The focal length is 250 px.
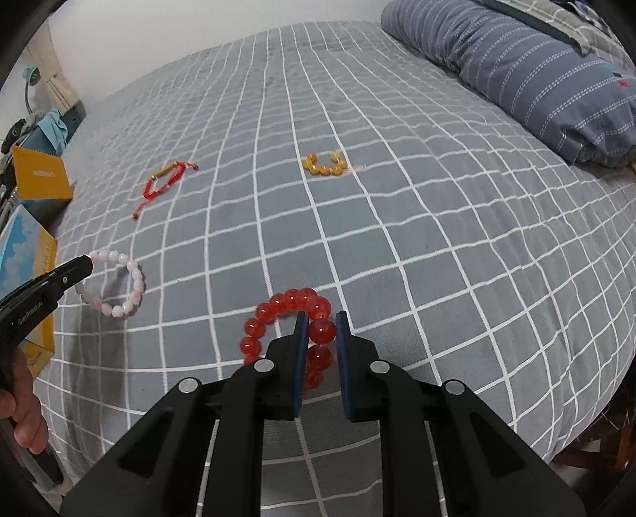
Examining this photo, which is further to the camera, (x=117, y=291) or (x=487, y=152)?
(x=487, y=152)

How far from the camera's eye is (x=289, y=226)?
19.8 cm

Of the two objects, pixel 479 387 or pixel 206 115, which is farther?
pixel 206 115

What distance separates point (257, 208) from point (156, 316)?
0.131m

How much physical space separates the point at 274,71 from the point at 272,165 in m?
0.443

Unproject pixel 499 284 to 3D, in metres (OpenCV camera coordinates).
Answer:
(0.141, 0.020, 0.159)

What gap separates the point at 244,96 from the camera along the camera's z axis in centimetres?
39.6

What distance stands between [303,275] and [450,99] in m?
0.420

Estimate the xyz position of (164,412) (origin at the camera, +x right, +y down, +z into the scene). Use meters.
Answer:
(-0.044, 0.042, 0.046)

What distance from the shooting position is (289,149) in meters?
0.256

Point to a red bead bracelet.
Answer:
(286, 302)

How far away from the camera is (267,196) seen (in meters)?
0.219

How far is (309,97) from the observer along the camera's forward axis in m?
0.355

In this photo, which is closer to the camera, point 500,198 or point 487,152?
point 500,198

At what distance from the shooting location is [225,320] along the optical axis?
0.164 meters

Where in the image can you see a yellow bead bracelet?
(324, 164)

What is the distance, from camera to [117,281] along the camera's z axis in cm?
18.4

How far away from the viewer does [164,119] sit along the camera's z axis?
404mm

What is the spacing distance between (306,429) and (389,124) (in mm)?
329
